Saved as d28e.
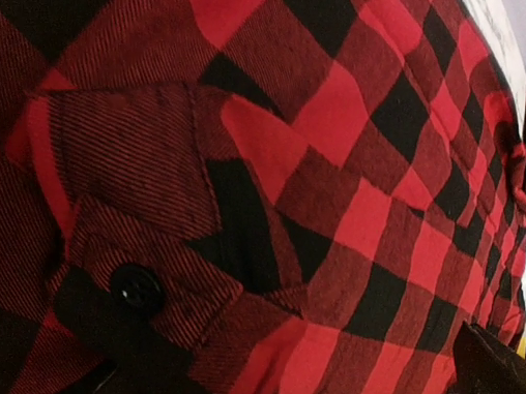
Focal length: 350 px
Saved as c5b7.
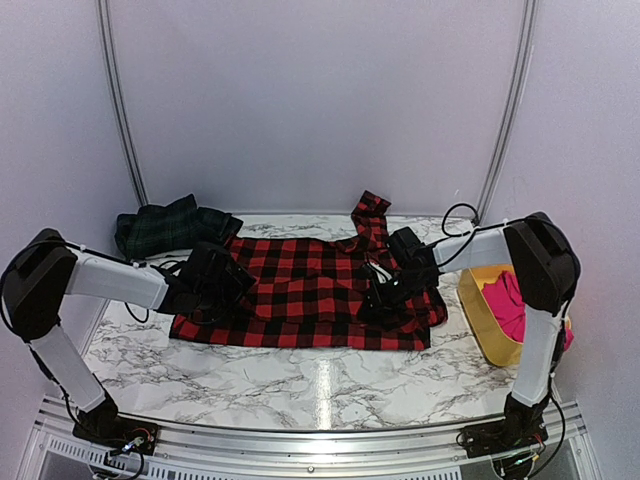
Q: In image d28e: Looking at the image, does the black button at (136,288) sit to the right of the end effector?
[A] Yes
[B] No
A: [B] No
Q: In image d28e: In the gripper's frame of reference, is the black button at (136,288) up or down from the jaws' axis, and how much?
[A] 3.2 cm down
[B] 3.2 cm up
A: [B] 3.2 cm up
